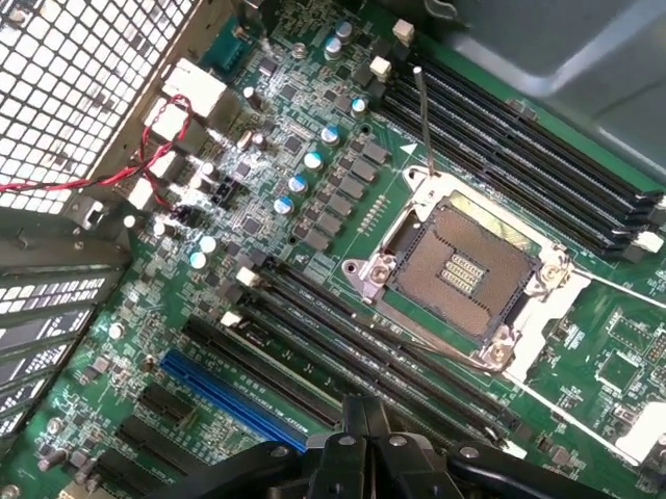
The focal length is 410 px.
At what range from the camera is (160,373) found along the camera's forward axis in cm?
20.9

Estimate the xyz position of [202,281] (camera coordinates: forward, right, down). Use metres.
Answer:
(0.209, -0.066, 0.014)

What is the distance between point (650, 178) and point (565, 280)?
0.067 m

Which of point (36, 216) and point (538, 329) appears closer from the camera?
point (36, 216)

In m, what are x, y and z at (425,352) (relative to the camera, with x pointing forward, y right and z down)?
(0.206, 0.047, 0.050)

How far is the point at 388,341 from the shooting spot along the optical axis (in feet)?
0.654

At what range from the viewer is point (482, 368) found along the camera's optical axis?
0.199m

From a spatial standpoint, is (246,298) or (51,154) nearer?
(51,154)

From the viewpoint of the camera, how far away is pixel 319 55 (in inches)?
8.16

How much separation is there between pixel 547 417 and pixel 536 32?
0.179 meters

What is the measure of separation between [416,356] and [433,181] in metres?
0.087

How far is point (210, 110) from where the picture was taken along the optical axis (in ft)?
0.588

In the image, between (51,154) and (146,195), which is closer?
(51,154)

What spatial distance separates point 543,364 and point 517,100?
0.133 metres

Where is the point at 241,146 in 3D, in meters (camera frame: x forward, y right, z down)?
(0.205, -0.045, -0.054)

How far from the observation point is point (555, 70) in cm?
18.1

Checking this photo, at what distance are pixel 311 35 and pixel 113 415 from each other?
0.220 meters

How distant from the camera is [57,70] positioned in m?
0.130

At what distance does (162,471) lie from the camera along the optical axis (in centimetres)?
20.8

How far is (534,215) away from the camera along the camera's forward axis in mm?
204

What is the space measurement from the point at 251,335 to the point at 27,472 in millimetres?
138
